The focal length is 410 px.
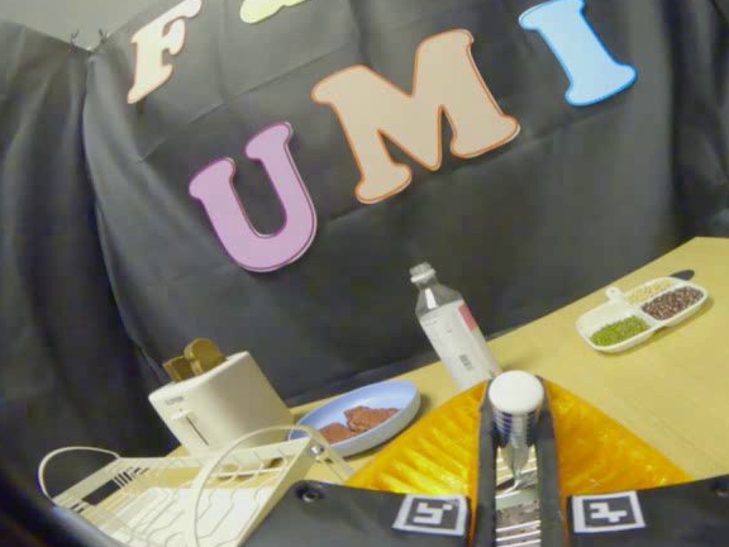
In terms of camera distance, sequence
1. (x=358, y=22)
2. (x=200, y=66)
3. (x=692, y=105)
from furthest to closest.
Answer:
(x=200, y=66)
(x=358, y=22)
(x=692, y=105)

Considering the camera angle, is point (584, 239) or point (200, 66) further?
point (200, 66)

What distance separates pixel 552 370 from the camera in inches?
16.69

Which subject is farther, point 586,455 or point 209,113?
point 209,113

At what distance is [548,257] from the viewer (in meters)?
0.713

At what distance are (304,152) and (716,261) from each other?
80.0 cm

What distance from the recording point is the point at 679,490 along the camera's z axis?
0.056 meters

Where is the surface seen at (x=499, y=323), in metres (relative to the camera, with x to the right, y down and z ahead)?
(0.257, 0.116, 0.777)

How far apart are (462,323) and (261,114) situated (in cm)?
70.1

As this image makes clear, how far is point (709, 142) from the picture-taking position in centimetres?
54.4

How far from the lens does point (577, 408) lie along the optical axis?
107 millimetres

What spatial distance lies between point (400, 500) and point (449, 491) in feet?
0.046

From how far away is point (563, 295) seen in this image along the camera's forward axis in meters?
0.712

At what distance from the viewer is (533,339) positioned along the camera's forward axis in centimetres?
54.7

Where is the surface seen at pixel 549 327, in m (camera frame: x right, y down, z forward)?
(0.266, 0.097, 0.565)

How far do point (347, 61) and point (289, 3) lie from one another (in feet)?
0.948

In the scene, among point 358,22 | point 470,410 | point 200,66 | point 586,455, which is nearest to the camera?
point 586,455

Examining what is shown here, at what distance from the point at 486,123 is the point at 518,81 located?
122mm

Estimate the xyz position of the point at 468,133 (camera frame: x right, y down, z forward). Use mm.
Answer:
(187, -304, 727)

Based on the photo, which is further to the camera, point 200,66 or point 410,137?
point 200,66

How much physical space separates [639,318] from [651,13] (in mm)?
720

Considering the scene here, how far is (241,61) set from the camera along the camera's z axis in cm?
85.2

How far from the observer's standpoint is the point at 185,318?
96.7 centimetres
